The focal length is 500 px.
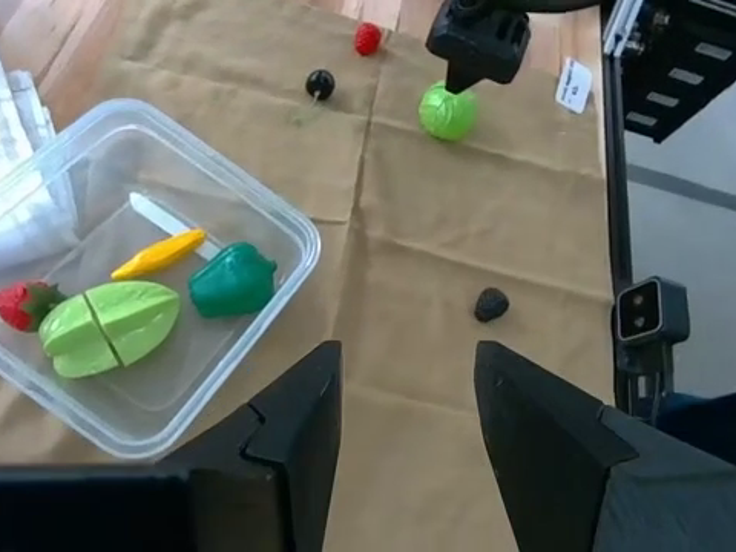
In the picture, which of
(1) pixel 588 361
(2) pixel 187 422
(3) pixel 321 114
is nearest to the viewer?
(2) pixel 187 422

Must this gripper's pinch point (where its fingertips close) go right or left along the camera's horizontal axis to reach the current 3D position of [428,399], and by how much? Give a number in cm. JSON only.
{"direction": "right", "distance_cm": 3.2}

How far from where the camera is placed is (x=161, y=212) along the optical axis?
364 millimetres

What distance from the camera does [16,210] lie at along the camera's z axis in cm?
31.7

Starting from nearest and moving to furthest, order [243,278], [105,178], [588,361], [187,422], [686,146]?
[187,422], [243,278], [105,178], [588,361], [686,146]

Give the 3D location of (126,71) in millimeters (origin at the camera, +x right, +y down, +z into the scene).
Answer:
(-198, -168, 408)

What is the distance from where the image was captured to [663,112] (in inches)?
27.61

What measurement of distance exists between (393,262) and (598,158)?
0.243 metres

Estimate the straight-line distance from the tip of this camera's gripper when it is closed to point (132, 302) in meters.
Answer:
0.246

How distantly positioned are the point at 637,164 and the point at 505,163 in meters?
1.414

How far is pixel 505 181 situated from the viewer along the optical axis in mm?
440

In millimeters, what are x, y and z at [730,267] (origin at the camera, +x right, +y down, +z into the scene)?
(1133, -26, 1528)

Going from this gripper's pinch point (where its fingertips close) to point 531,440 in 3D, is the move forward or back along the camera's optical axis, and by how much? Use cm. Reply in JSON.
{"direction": "back", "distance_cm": 3.2}

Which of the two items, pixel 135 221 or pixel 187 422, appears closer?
pixel 187 422

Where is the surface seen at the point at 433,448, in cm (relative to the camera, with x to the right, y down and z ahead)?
(4.5, 11.8, 33.9)

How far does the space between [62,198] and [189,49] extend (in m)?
0.181

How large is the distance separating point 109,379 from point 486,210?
1.023 feet

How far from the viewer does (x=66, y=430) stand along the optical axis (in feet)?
0.985

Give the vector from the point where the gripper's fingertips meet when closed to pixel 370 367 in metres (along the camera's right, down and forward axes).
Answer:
(-0.009, 0.044, 0.242)

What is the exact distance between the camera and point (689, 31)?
607mm

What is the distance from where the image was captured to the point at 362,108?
0.441 meters

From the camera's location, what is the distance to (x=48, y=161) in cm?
29.2

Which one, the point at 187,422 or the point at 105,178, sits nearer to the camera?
the point at 187,422

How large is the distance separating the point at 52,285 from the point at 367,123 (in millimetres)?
272

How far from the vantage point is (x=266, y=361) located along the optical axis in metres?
0.339

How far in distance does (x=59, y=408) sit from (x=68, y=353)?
4.6 cm
